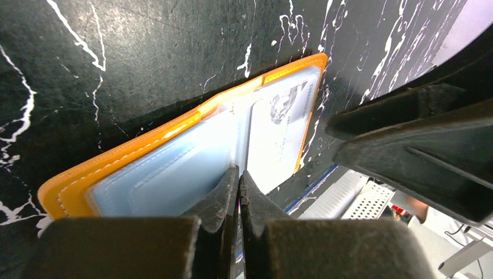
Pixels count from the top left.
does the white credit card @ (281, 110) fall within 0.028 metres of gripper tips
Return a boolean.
False
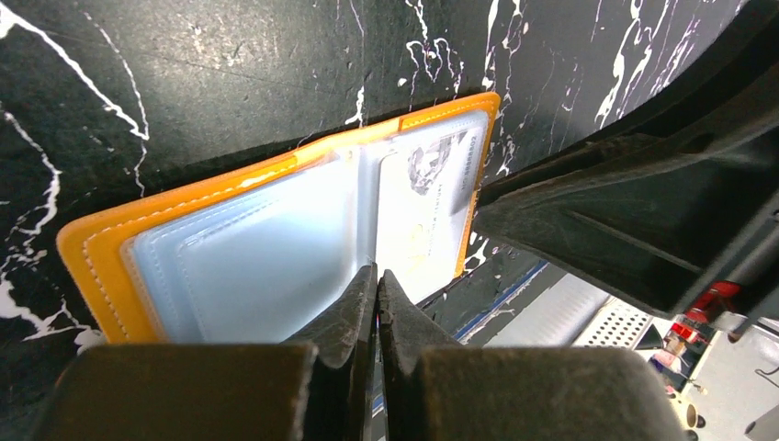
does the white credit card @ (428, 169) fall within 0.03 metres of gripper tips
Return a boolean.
False
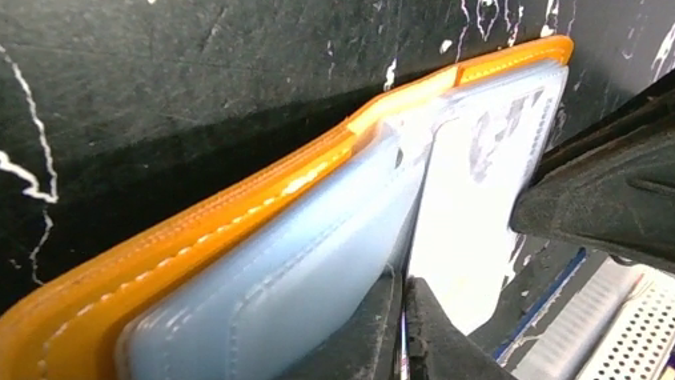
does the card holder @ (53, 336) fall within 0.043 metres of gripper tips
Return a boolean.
False
